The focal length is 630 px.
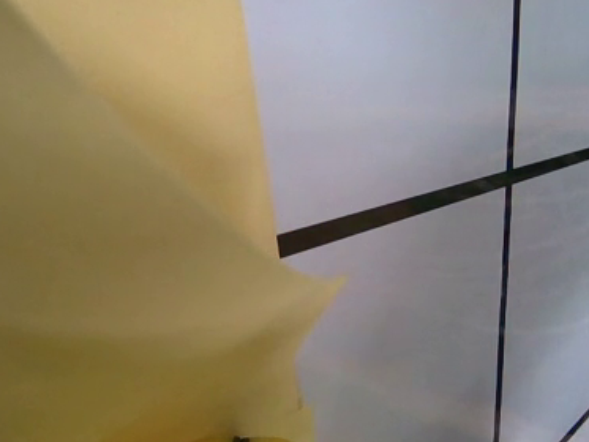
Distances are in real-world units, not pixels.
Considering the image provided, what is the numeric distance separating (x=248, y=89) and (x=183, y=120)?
1.4 centimetres

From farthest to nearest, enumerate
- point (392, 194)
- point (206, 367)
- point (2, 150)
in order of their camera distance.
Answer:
point (392, 194), point (206, 367), point (2, 150)

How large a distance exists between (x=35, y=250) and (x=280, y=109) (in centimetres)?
4.6

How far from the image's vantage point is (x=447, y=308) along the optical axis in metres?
0.15

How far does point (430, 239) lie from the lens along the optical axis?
13.8 cm

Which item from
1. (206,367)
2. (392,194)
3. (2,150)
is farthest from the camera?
(392,194)

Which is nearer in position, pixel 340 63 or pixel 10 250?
pixel 10 250

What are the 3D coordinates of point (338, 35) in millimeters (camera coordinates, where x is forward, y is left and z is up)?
(106, -7, 31)

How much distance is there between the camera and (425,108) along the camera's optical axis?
0.13 metres

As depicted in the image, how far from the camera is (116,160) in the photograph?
0.234 feet

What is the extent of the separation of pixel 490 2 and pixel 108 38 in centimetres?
10.3

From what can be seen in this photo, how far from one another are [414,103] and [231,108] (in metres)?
0.05

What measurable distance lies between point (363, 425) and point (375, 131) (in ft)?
0.19

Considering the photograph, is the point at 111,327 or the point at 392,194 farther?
the point at 392,194

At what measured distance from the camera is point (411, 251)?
132 mm

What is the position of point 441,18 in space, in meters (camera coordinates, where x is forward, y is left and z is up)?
(0.131, -0.029, 0.041)

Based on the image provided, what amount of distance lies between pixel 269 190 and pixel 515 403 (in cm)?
12.7

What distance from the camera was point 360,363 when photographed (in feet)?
0.40

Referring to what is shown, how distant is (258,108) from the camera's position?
94 mm

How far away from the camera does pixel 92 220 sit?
0.229 ft

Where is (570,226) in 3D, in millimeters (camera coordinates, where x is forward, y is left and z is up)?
(205, -86, -2)

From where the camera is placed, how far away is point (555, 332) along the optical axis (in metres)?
0.21

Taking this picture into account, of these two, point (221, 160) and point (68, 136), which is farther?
point (221, 160)
